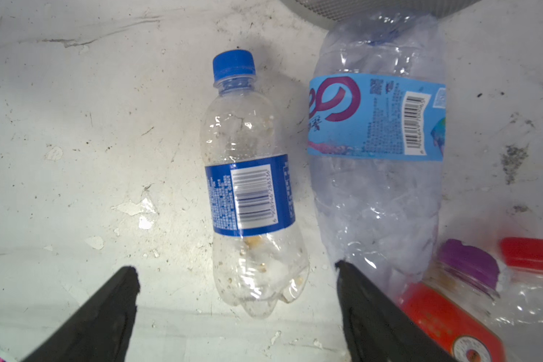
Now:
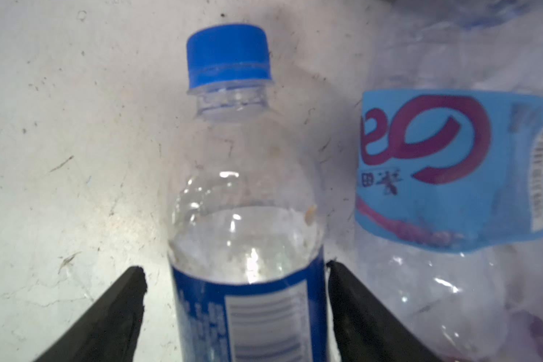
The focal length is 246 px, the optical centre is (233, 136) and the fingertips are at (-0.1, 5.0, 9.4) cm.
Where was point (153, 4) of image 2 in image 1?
[200, 43]
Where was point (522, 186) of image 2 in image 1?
[388, 124]
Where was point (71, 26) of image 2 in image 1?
[158, 57]
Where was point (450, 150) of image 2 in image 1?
[342, 104]
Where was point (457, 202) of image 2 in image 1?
[347, 130]
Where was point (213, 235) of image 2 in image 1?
[225, 143]
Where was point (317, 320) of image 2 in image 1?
[277, 189]
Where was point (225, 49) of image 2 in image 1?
[230, 60]
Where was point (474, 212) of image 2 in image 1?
[357, 136]
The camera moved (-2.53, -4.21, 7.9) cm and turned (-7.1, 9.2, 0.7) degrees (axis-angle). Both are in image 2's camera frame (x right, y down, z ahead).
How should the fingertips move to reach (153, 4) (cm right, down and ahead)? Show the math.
Same point in image 1: (200, 43)
Lens distortion: small
Without the rotation = (200, 43) rotated by (7.1, -9.2, -0.7) degrees = (154, 3)
Parallax in x = 154 − 153 = 1 px, too small to triangulate
Depth ≈ 11.7 cm
Right of the camera ≈ -3.8 cm
Down from the camera ≈ -5.9 cm
From the fingertips = (right, down, depth) − fingertips = (-3.8, -5.9, 11.7) − (-0.1, 5.0, 9.4) = (-3.7, -10.9, 2.3) cm
Is that point where the fingertips would close? no
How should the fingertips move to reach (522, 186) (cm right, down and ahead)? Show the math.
Same point in image 1: (388, 124)
Lens distortion: small
Without the rotation = (388, 124) rotated by (7.1, -9.2, -0.7) degrees = (339, 94)
Parallax in x = 339 − 522 = -183 px
Pixels from centre = 339 − 233 = 106 px
Depth = (focal length × move right − pixels from centre × move ahead) / parallax = (246 × (-2.53) − 106 × 7.9) / (-183) = (-622.38 − 837.4) / (-183) = -1459.78 / (-183) = 8.0 cm
Right of the camera = (x − centre x) × depth / focal length = (522 − 233) × 8.0 / 246 = 9.4 cm
Down from the camera = (y − centre y) × depth / focal length = (186 − 136) × 8.0 / 246 = 1.6 cm
From the fingertips = (right, down, depth) − fingertips = (9.4, 1.6, 8.0) − (-0.1, 5.0, 9.4) = (9.5, -3.4, -1.4) cm
Is that point where the fingertips would close? no
